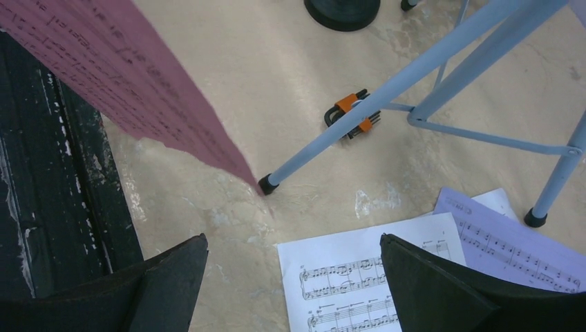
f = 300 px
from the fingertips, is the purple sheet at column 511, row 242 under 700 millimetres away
Yes.

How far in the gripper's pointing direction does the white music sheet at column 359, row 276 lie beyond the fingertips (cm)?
The white music sheet at column 359, row 276 is 7.9 centimetres ahead.

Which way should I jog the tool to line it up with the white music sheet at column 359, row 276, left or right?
For the white music sheet at column 359, row 276, it's right.

